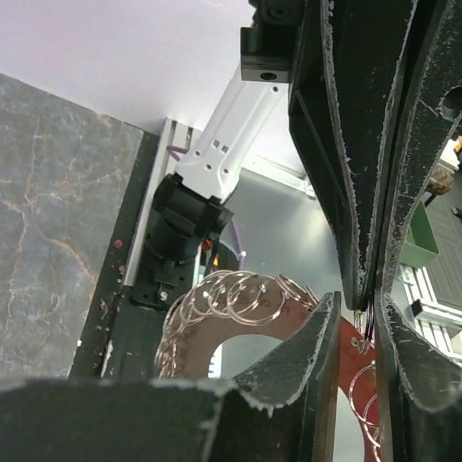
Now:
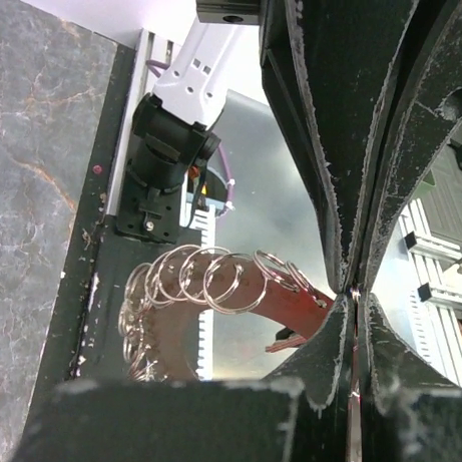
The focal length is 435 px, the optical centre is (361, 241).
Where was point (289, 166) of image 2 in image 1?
[296, 237]
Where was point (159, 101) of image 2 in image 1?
[180, 179]
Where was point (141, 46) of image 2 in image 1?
[165, 133]
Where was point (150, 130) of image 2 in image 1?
[170, 205]
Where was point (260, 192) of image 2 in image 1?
[269, 263]
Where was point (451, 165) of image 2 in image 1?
[459, 235]
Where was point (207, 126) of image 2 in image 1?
[222, 200]
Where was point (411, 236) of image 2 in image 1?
[417, 303]
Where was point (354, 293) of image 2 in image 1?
moved
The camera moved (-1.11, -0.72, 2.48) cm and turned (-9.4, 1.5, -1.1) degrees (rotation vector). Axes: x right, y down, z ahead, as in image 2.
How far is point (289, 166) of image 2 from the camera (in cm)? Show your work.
Match in image 1: (296, 237)
Lens distortion: small
With the camera's turn undone = (296, 237) rotated by (9.4, -1.5, 1.1) degrees = (284, 163)
Disparity in x = 284 - 289 = -5 px, too small to triangulate
Depth ≈ 74.8 cm
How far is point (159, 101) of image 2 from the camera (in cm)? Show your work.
Match in image 1: (180, 179)
Lens distortion: small
With the camera's turn undone = (180, 179) rotated by (9.4, -1.5, 1.1) degrees = (161, 99)
Disparity in x = 161 - 159 = 2 px, too small to triangulate
Depth ≈ 44.0 cm
